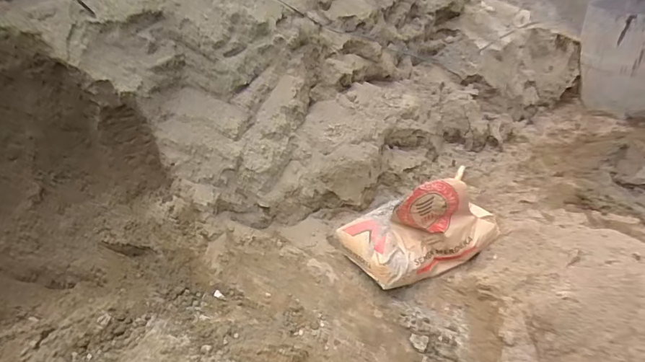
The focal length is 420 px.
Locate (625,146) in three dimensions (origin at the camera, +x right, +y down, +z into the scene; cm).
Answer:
(156.1, -17.6, 215.0)

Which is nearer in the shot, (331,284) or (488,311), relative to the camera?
(488,311)

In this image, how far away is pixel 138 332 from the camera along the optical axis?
1.324m

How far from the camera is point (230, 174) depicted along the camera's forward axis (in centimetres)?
163.4

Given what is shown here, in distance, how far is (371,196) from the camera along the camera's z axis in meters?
1.884

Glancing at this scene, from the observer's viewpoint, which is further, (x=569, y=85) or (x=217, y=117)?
(x=569, y=85)

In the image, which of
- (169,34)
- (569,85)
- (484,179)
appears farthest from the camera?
(569,85)

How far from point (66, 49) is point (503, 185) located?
1925mm

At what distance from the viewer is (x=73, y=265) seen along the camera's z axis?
5.067 feet

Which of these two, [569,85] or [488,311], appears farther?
[569,85]

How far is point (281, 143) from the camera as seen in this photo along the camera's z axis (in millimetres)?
1716

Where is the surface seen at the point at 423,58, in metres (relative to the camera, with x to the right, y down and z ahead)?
(0.539, -0.655, 2.237)

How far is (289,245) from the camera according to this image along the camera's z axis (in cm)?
172.4

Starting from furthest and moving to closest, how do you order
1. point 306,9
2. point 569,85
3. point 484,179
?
1. point 569,85
2. point 484,179
3. point 306,9

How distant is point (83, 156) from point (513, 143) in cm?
205.4

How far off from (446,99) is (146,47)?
141.1 centimetres

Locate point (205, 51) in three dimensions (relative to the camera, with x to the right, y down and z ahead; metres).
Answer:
(-0.437, -0.486, 1.569)

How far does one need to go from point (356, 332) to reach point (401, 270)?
264 millimetres

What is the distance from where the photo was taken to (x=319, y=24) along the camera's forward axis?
6.002ft

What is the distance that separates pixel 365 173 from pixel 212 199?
65.5 cm

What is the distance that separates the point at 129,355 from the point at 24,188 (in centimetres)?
81.7

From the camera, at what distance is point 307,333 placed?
142.5cm

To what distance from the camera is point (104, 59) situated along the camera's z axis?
1496 millimetres
